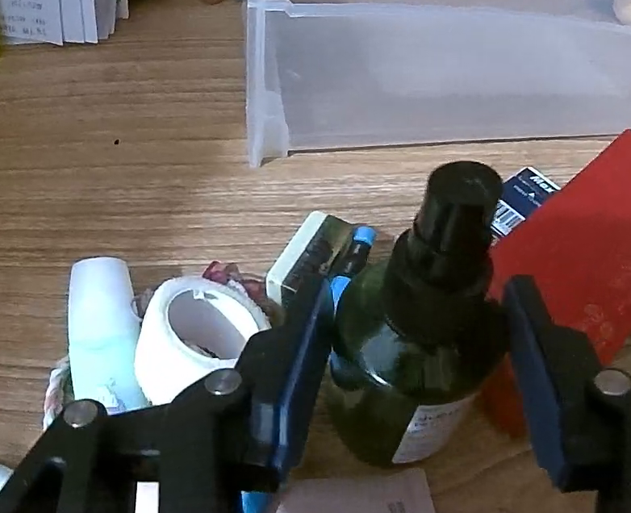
Q: How far does the spot at pixel 181,352 sit from the spot at pixel 268,165?
(A) 2.2 inches
(B) 4.6 inches
A: (B) 4.6 inches
Q: In this picture, how far from the camera is the spot at pixel 181,352?
(A) 7.7 inches
(B) 4.9 inches
A: (B) 4.9 inches
Q: distance camera the spot at pixel 608,428
(A) 1.5 inches
(B) 2.6 inches
A: (B) 2.6 inches
